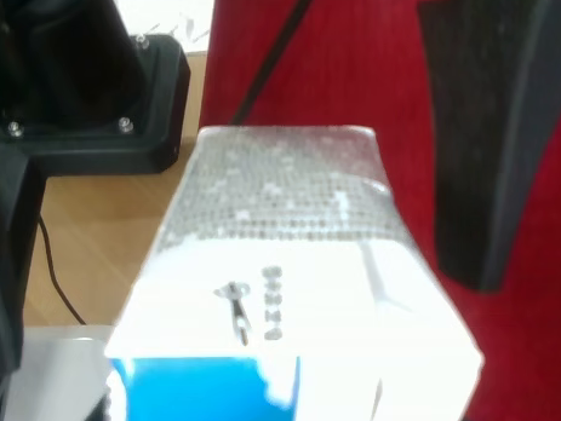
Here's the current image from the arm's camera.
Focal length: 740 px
the point at (496,420)-the point at (97,328) closer to camera	the point at (496,420)
the point at (103,150) range from camera	37 cm
estimated depth of the point at (24,65)	33 cm
point-to-point distance the point at (496,420)–the point at (103,150)	23 cm
